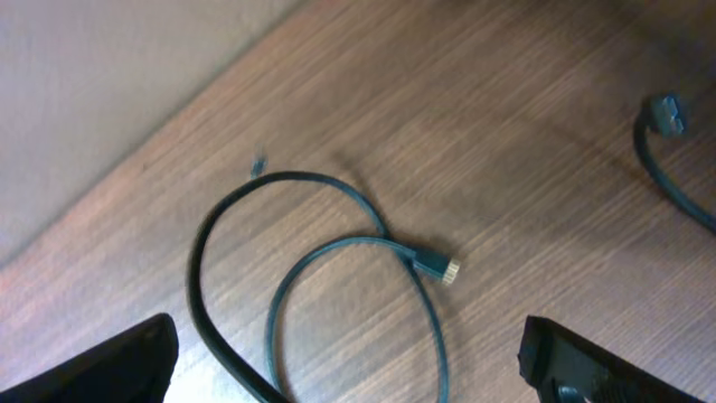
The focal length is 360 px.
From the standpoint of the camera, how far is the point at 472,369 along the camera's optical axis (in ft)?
0.692

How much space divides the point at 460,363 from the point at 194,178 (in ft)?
0.738

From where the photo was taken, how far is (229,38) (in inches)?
11.00

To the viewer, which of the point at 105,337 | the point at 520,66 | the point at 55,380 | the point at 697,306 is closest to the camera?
the point at 55,380

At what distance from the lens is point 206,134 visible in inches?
11.07

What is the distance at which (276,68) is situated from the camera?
0.280 meters

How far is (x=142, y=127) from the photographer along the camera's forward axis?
0.958 feet

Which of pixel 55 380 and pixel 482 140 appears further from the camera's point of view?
pixel 482 140

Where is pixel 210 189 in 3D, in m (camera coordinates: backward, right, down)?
(-0.271, -0.107, -0.008)

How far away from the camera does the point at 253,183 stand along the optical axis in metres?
0.265

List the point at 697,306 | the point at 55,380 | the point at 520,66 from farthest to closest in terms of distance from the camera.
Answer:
the point at 520,66
the point at 697,306
the point at 55,380

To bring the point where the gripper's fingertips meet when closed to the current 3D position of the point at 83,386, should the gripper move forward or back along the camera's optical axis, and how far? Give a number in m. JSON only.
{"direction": "back", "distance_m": 0.033}

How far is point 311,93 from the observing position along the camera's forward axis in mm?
270

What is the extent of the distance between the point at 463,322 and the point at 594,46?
197 mm

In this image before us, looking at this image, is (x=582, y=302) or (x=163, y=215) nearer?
(x=582, y=302)

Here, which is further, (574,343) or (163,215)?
(163,215)

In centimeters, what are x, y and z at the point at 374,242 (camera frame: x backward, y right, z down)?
(-23.7, 1.3, 2.7)

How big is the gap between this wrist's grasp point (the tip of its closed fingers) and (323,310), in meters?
0.147

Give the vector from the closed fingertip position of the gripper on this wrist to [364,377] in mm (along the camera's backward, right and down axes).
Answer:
(-127, 6, 74)

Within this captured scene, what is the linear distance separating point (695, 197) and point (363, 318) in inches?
8.10

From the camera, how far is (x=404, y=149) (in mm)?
247

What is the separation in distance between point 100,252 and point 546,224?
32.1 centimetres

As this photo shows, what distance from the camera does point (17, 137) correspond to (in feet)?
0.778

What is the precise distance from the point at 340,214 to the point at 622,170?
17.5 cm

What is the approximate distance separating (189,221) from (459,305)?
19.9 cm

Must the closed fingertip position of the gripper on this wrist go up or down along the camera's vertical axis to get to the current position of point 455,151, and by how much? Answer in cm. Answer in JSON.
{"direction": "up", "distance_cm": 6.7}

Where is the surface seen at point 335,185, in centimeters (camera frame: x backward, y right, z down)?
(-25.1, -1.3, -1.0)
